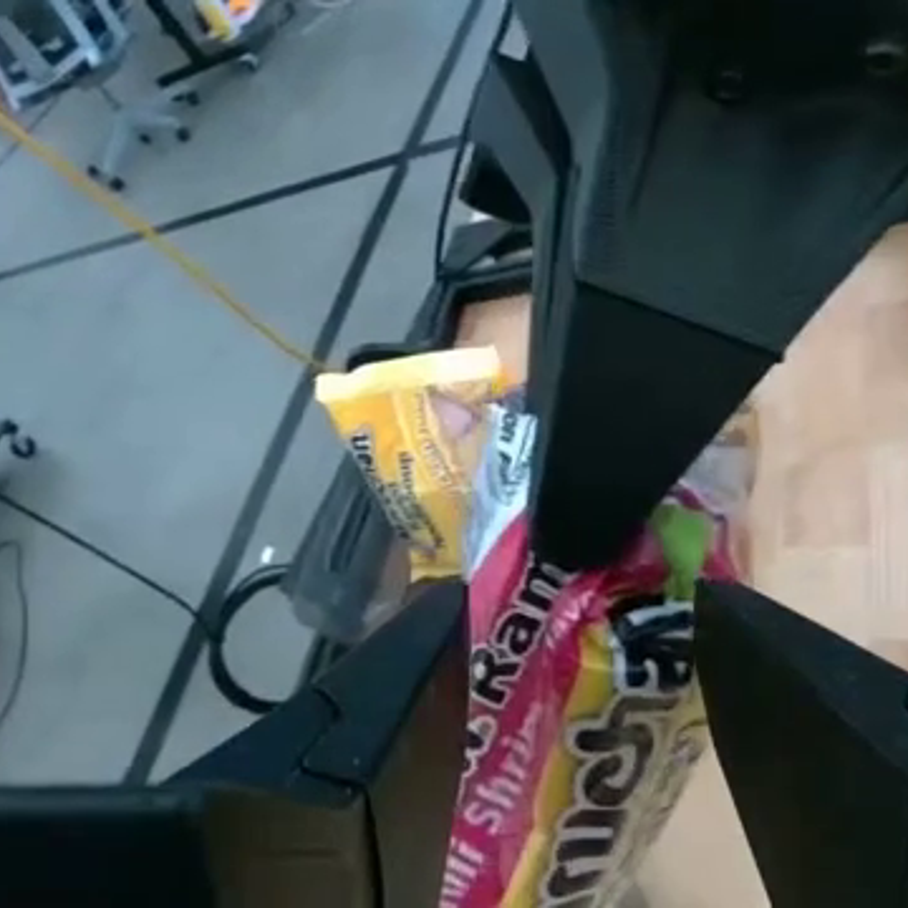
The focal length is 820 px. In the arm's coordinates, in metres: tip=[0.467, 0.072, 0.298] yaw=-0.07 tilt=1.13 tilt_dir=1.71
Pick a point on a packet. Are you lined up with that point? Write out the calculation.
Packet: pixel (566, 755)
Spot straight below the gripper: (573, 604)
Gap right in the picture ≈ -0.007 m
Gap up in the picture ≈ -0.015 m
Picture right, in the arm's axes = (cos(yaw), sin(yaw)) = (cos(-0.07), sin(-0.07)) = (0.998, -0.070)
Picture up, in the arm's axes = (-sin(yaw), cos(yaw)) = (0.070, 0.998)
Move = gap right × picture right + gap up × picture up = -0.007 × (0.998, -0.070) + (-0.015) × (0.070, 0.998) = (-0.008, -0.014) m
Target = tip + move = (0.467, 0.072) + (-0.008, -0.014) = (0.459, 0.058) m
Length of the move = √((-0.008)² + (-0.014)²) = 0.016 m
Lined up (within 0.02 m)? 0.016 < 0.02, so yes
